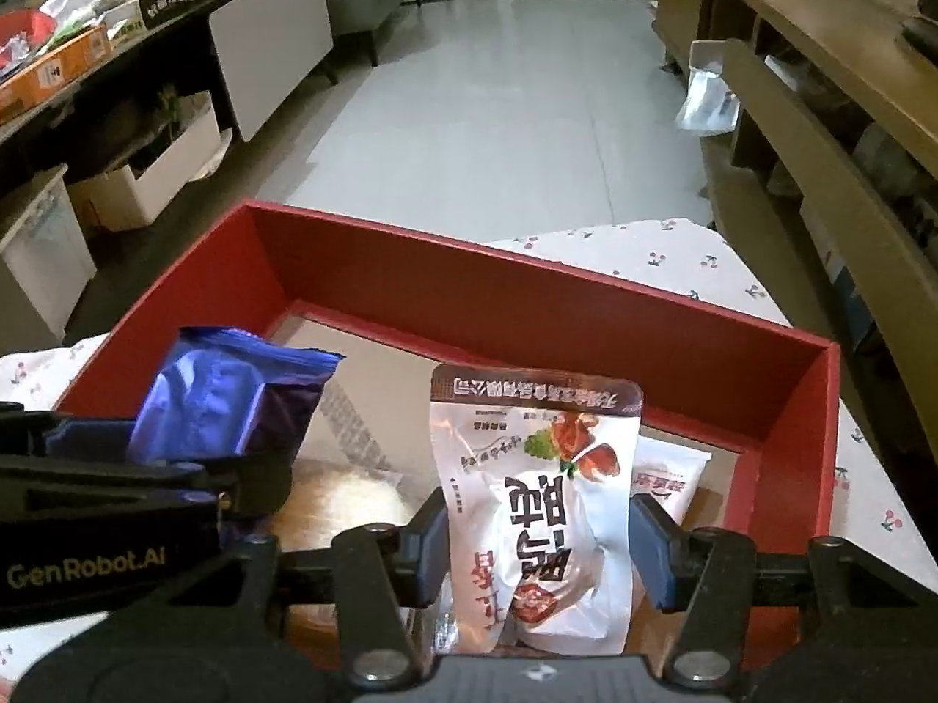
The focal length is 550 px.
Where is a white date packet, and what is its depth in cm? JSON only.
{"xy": [533, 451], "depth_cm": 14.7}
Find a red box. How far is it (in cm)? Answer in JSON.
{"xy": [724, 378], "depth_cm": 21.0}
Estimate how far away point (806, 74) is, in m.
0.437
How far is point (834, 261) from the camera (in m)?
0.504
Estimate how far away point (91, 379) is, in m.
0.179
